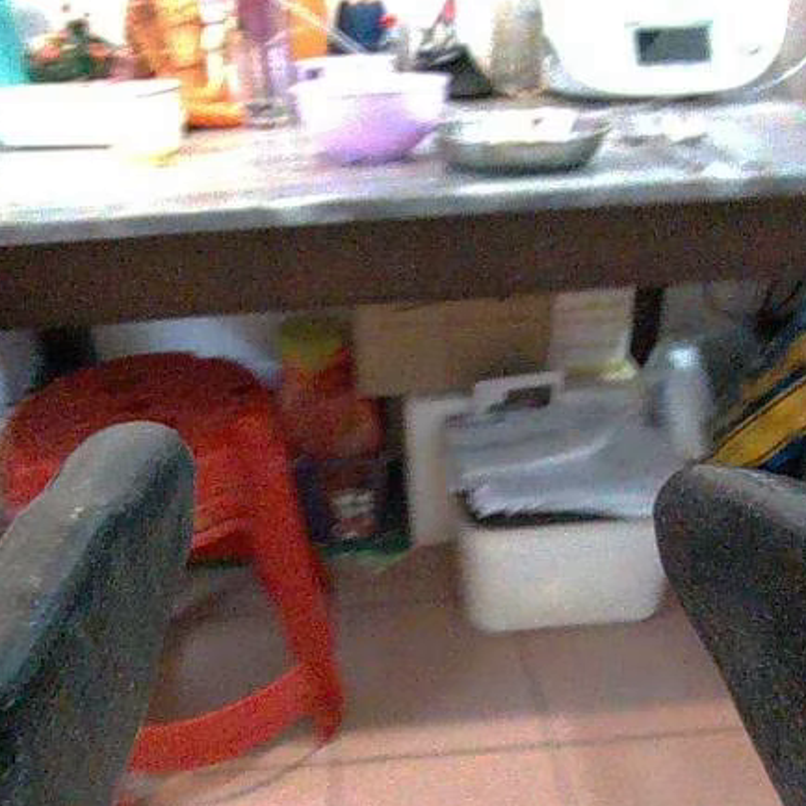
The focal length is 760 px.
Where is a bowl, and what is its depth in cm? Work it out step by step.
Location: (372, 117)
Edge pixels: (301, 117), (441, 117)
Size in the image = 441 − 301 = 140 px
True size ≈ 12.3 cm
Distance = focal length × true size ÷ size in the image = 760 × 12.3 ÷ 140 = 66.8 cm
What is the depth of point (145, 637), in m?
0.083
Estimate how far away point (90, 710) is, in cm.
6.9
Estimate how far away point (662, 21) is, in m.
0.917
